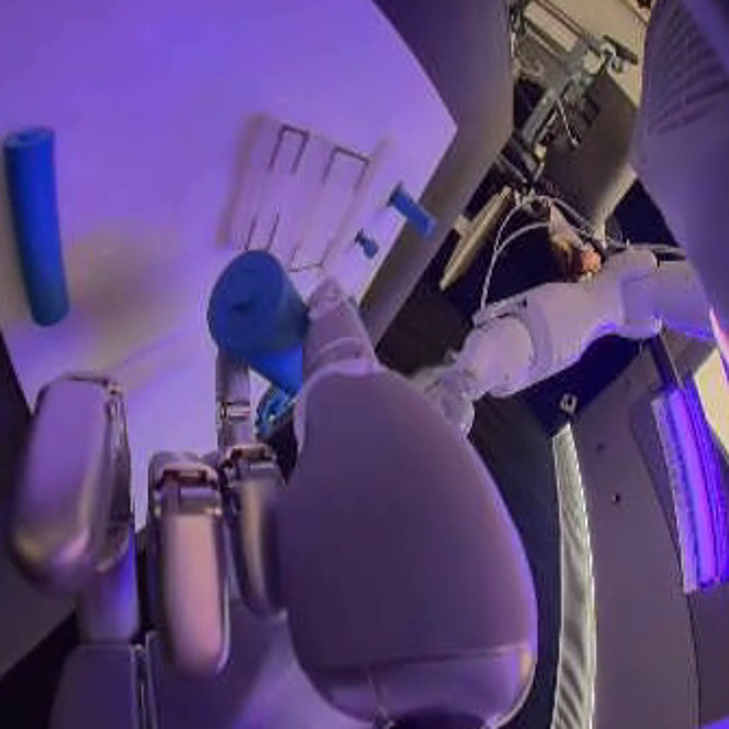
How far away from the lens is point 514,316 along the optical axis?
43.3 centimetres

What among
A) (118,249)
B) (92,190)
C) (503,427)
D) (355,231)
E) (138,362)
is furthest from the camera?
(503,427)

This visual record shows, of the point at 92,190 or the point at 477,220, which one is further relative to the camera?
the point at 477,220

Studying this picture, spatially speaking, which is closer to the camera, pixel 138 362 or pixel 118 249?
pixel 118 249

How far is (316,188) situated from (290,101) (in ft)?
0.135

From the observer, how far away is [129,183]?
2.96 inches

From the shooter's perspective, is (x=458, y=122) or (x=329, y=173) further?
(x=458, y=122)

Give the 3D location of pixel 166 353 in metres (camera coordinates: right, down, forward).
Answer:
(-0.110, -0.008, 0.140)

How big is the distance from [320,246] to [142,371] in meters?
0.127

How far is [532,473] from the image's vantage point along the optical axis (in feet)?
6.853

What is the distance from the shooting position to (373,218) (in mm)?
266

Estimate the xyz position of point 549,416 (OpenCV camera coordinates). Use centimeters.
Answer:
(190.9, 35.1, 273.5)

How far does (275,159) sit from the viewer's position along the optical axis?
0.117m

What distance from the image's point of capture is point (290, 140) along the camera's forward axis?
11.7 cm

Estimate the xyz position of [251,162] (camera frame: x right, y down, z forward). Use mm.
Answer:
(-48, -78, 120)

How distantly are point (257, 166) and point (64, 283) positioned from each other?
3.60 inches

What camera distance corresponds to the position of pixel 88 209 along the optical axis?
0.065m

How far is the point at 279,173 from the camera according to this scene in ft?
0.409

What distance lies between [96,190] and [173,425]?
0.161 metres

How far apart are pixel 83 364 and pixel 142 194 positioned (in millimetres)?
67

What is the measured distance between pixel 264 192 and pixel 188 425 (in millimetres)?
166

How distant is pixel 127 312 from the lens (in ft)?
0.336

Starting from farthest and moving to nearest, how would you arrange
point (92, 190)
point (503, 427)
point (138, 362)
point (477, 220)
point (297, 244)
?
point (503, 427) → point (477, 220) → point (297, 244) → point (138, 362) → point (92, 190)
